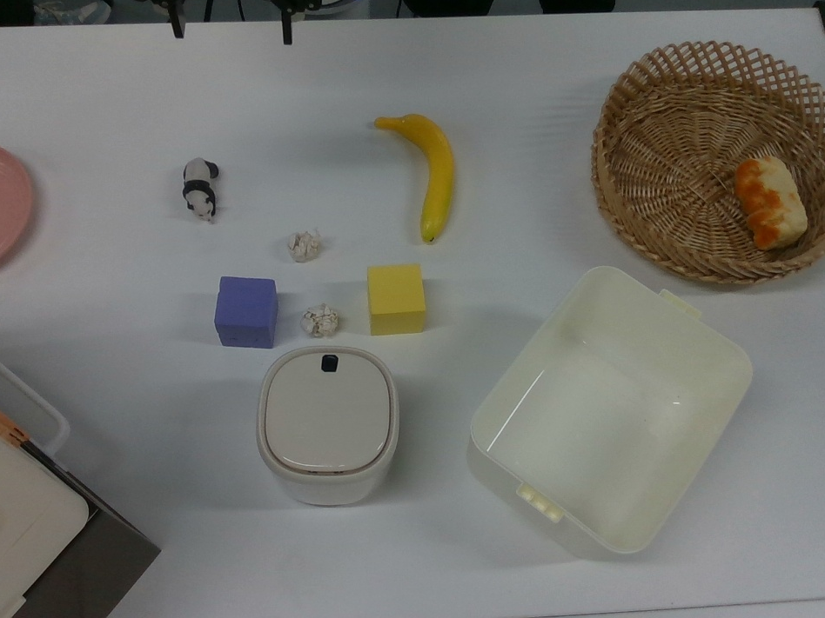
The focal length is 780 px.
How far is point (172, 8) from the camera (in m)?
0.636
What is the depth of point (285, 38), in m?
0.666
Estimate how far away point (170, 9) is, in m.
0.637
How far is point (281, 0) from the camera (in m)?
0.624
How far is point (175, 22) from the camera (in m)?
0.651
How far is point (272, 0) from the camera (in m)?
0.624
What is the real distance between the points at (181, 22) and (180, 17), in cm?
0.6
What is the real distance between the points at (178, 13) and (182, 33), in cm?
1.8
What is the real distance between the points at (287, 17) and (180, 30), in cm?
9.5
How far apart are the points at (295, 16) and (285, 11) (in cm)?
1.4
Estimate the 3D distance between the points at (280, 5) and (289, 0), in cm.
0.9
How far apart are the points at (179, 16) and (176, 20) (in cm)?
0.8
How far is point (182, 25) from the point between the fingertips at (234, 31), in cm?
4.4
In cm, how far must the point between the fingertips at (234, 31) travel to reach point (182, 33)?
4.4
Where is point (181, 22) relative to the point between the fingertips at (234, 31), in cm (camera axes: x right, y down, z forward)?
-4.4, -0.5, -1.0
